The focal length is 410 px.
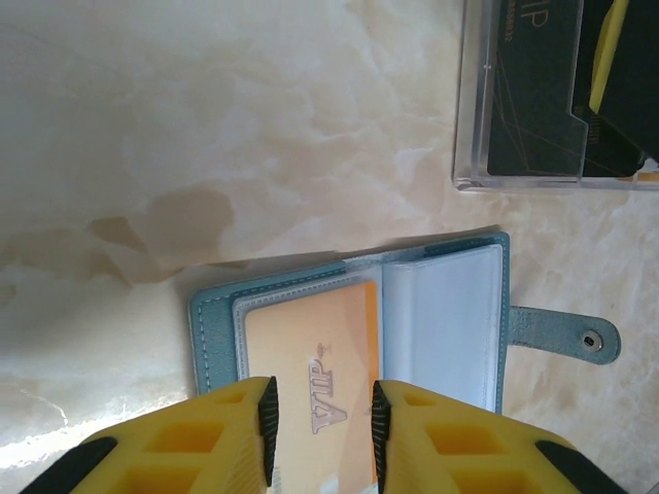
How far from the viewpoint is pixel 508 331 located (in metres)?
0.209

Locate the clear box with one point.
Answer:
[469,103]

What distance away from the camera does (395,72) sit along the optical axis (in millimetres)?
155

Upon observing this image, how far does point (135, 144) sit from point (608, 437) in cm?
39.2

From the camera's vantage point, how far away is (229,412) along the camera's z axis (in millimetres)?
73

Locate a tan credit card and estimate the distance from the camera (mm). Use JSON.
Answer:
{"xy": [309, 340], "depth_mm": 139}

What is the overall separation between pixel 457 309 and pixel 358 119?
0.091 meters

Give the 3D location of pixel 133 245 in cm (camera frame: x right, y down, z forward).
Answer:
(-5.4, -0.1, 11.4)

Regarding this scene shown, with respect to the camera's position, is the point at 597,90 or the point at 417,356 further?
the point at 417,356

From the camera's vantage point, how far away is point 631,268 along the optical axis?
29.9 cm

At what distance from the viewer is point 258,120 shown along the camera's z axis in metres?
0.129

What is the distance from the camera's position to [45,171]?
10.1cm

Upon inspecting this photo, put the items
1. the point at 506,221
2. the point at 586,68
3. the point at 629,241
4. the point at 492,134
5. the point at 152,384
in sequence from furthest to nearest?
1. the point at 629,241
2. the point at 506,221
3. the point at 492,134
4. the point at 586,68
5. the point at 152,384

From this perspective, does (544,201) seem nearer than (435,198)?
No

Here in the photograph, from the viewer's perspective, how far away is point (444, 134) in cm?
17.4

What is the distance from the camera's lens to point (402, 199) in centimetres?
16.6

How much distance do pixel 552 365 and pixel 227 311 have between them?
8.85 inches

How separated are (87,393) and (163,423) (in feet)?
0.197

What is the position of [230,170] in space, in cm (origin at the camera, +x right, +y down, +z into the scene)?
(-2.9, -2.5, 12.6)
